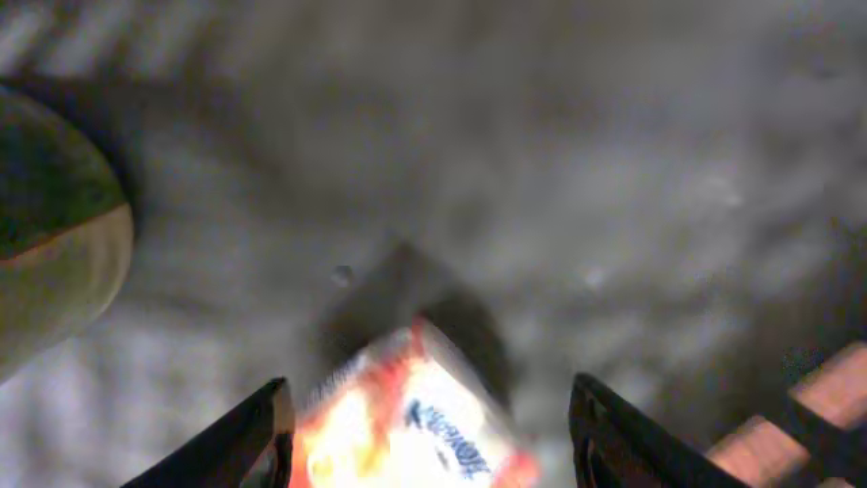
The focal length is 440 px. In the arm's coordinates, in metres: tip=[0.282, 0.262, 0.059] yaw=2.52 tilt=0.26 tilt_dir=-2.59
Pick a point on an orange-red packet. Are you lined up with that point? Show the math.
Orange-red packet: pixel (405, 434)
Where the gripper would land: (423, 355)
Gap right in the image ≈ -0.005 m
Gap up in the image ≈ -0.019 m
Image right, in the arm's axes = (cos(yaw), sin(yaw)) = (cos(2.52), sin(2.52)) = (-0.813, 0.582)
Image up, in the arm's axes = (-sin(yaw), cos(yaw)) = (-0.582, -0.813)
Move = gap right × image right + gap up × image up = -0.005 × (-0.813, 0.582) + (-0.019) × (-0.582, -0.813) = (0.015, 0.013) m
Target = tip + move = (0.282, 0.262) + (0.015, 0.013) = (0.297, 0.275) m
Distance to move = √(0.015² + 0.013²) = 0.01985 m
Lined up (within 0.02 m)? 0.01985 < 0.02, so yes
